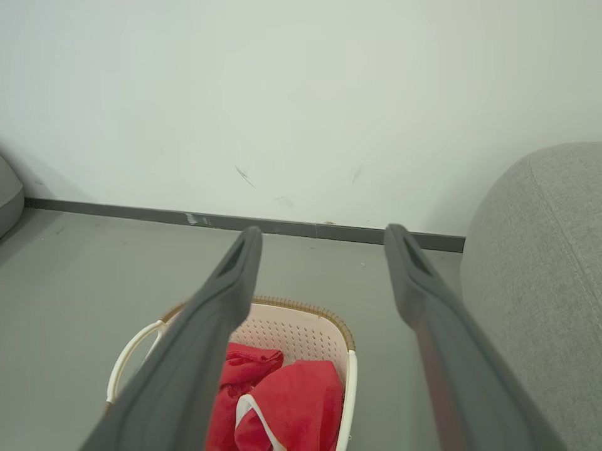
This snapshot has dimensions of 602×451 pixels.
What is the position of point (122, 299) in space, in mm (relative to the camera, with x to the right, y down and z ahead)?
(-390, 161, 686)

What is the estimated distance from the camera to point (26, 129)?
783 mm

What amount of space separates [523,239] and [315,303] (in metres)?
0.39

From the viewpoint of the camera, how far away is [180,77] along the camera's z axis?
562 millimetres

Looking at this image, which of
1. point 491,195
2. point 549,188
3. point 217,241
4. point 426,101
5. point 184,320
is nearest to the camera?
point 184,320

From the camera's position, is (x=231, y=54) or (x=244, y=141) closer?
(x=231, y=54)

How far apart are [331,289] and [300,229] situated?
174mm

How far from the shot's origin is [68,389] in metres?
0.55

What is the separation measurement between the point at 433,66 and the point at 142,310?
2.264ft

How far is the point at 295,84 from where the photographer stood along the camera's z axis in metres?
0.51

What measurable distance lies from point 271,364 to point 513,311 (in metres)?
0.33

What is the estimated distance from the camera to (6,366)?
0.59 metres

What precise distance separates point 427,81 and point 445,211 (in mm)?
251

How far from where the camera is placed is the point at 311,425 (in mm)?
370

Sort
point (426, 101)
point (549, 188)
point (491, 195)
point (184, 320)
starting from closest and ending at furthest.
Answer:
point (184, 320) < point (549, 188) < point (491, 195) < point (426, 101)

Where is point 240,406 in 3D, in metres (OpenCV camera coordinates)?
(-0.071, 0.213, 0.368)

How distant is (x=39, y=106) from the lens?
0.71m

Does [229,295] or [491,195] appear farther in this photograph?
[491,195]

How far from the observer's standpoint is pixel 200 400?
2.61 inches

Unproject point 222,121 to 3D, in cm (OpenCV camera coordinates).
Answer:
(-14.9, -20.0, 59.9)

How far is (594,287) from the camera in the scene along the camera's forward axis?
0.693ft

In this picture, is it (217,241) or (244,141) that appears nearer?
(244,141)

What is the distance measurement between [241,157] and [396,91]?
0.33 metres
